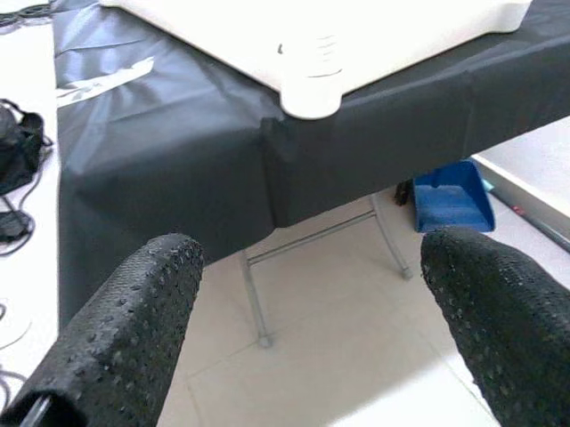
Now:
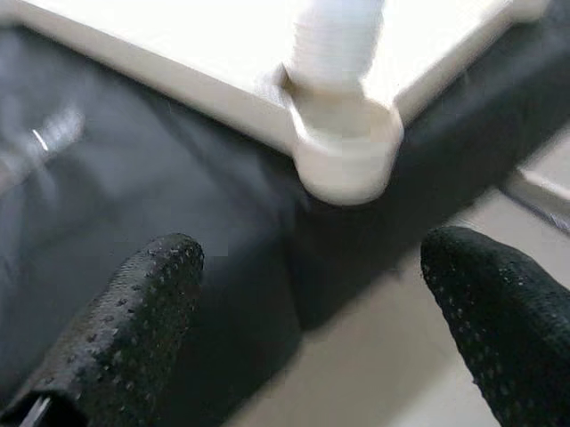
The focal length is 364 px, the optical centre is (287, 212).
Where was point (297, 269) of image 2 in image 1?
[271, 165]
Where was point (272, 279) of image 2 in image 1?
[252, 165]
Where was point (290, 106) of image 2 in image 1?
[285, 61]
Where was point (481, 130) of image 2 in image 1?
[423, 99]
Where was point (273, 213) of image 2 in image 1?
[259, 120]
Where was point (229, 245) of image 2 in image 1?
[227, 132]
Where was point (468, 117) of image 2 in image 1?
[410, 86]
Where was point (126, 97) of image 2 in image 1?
[183, 55]
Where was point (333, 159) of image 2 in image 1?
[302, 91]
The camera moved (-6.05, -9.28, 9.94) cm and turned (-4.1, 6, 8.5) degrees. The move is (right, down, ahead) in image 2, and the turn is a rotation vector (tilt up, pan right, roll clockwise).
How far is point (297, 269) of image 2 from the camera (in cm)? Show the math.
Same point in image 1: (271, 165)
Lens distortion: small
Corrected for the turn = (271, 165) rotated by (4.1, -6, -8.5) degrees = (223, 143)
Shift in y = 143 - 269 = -126 px
Pixels from centre = 143 - 212 = -69 px
Depth = (focal length × move down - pixels from centre × move ahead) / shift = (364 × (-9.28) - (-69) × 9.94) / (-126) = (-3377.92 - (-685.86)) / (-126) = -2692.06 / (-126) = 21.4 cm
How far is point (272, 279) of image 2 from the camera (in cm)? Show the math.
Same point in image 1: (252, 165)
Lens distortion: small
Corrected for the turn = (252, 165) rotated by (4.1, -6, -8.5) degrees = (204, 146)
Shift in y = 146 - 279 = -133 px
Pixels from centre = 146 - 212 = -66 px
Depth = (focal length × move down - pixels from centre × move ahead) / shift = (364 × (-9.28) - (-66) × 9.94) / (-133) = (-3377.92 - (-656.04)) / (-133) = -2721.88 / (-133) = 20.5 cm
